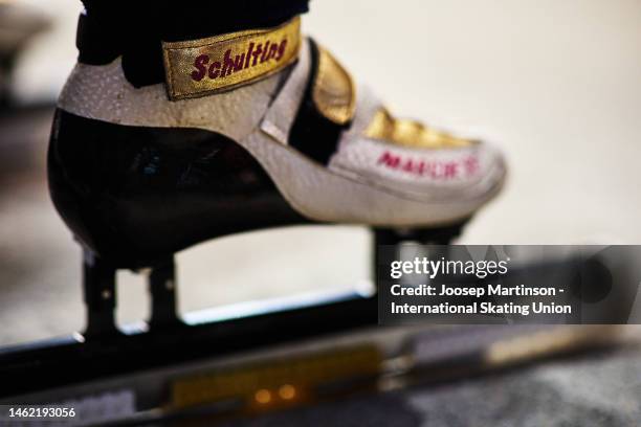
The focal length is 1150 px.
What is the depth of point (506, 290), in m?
0.780
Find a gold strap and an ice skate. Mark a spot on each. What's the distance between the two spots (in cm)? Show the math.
Gold strap: at (228, 60), depth ≈ 63.6 cm
Ice skate: at (247, 155), depth ≈ 67.1 cm
Offset in the image plane ≈ 5.2 cm
Depth offset = 67.1 - 63.6 = 3.5 cm
Straight-line distance = sqrt(offset in the image plane^2 + depth offset^2) = sqrt(5.2^2 + 3.5^2) = 6.3 cm
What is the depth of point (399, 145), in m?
0.721
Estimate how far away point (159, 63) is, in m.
0.624
